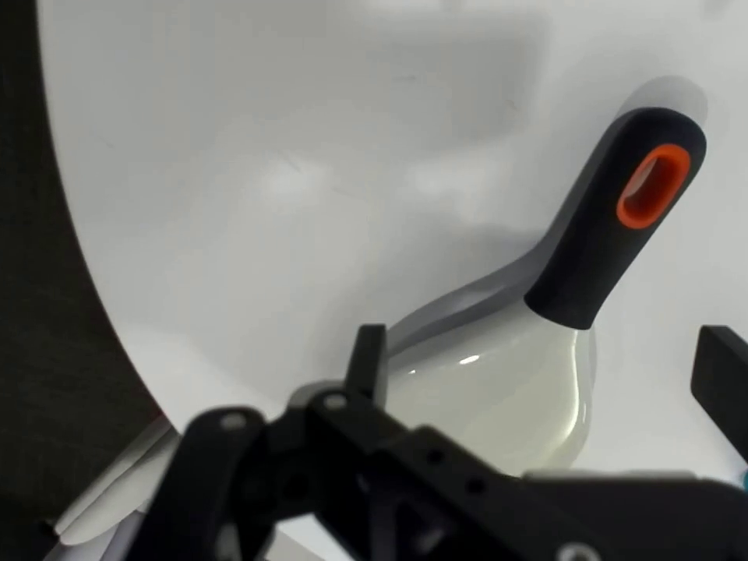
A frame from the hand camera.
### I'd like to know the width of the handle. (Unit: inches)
1.3 in

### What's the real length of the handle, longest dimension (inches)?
3.9 in

